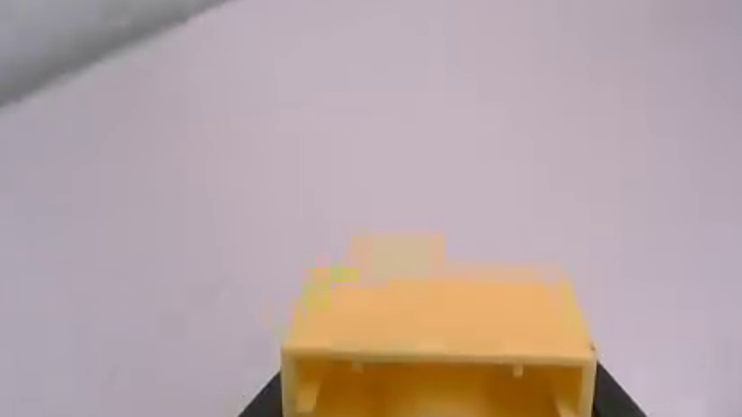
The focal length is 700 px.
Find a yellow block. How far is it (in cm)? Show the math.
Location: (439, 328)
Opposite edges: (281, 403), (593, 403)
Apparent size = 593 − 281 = 312 px
Real size ≈ 3.4 cm
Distance = focal length × real size ÷ apparent size = 700 × 3.4 ÷ 312 = 7.6 cm
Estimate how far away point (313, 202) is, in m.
0.368
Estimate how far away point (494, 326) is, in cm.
7.4
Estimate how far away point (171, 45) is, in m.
0.422
